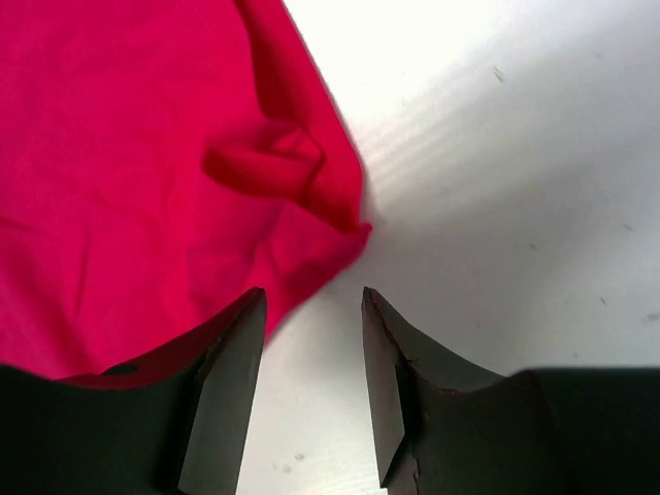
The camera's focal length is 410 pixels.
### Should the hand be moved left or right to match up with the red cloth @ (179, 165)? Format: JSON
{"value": "left"}

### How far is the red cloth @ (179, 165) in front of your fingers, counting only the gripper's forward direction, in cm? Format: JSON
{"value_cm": 4.8}

